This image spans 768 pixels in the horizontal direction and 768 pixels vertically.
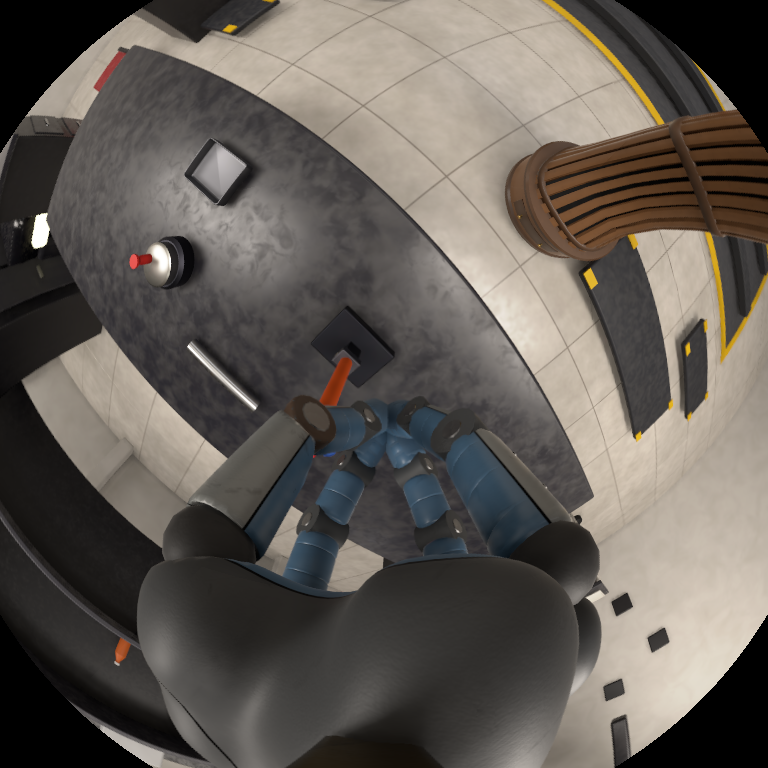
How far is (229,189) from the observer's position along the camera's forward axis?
0.354 meters

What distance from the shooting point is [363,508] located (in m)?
0.750

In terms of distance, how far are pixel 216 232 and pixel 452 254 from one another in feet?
3.629

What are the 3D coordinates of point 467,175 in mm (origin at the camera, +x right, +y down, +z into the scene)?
(414, -1033, 1014)

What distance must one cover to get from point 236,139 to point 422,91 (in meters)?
1.220

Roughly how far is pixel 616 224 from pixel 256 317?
128.7 cm

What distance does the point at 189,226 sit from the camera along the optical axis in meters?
0.404

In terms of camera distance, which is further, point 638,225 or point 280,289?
point 638,225

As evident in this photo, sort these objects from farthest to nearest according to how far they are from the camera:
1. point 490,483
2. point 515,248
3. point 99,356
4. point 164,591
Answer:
point 99,356 → point 515,248 → point 490,483 → point 164,591

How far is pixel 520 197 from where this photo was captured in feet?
2.955

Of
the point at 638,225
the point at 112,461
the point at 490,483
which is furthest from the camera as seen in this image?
the point at 112,461

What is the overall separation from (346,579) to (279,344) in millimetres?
3648

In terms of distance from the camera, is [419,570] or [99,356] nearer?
[419,570]

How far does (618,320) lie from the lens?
1.139 metres

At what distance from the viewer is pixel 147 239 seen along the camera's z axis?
407mm

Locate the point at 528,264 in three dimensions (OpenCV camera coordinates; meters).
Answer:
(0.769, -0.636, 1.198)

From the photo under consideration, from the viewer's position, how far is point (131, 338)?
0.528m

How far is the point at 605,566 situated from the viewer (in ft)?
7.384

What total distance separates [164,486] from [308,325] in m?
3.361

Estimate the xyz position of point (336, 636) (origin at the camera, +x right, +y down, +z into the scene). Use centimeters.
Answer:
(-0.6, 3.3, 2.4)

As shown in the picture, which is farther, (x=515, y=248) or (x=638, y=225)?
(x=515, y=248)

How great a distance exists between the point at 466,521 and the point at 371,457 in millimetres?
782

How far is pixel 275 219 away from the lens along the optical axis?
409 millimetres
